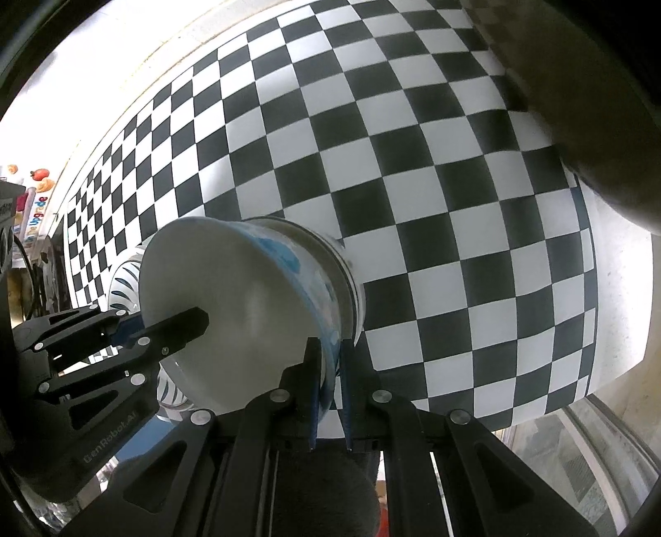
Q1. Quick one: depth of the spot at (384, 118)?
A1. Roughly 165 millimetres.

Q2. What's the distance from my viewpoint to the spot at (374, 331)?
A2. The depth is 196 millimetres.

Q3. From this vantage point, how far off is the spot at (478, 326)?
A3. I'd estimate 174 millimetres.

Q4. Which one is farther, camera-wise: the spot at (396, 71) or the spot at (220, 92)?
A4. The spot at (220, 92) sits farther back.

